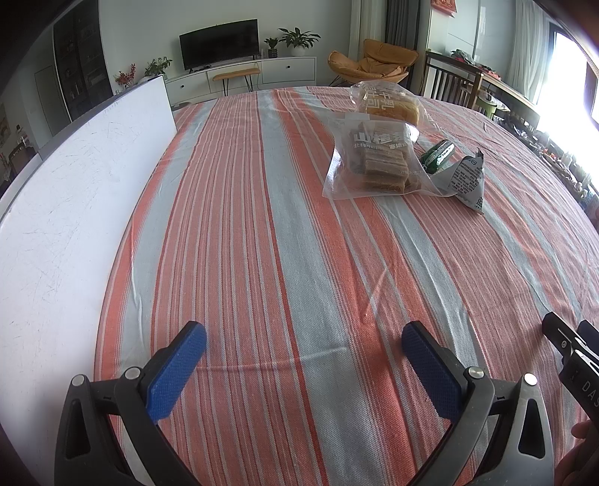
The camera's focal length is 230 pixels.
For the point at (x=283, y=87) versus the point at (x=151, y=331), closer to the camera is the point at (x=151, y=331).
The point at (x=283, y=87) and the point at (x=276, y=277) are 109.0 inches apart.
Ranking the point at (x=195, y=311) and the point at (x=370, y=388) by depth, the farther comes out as the point at (x=195, y=311).
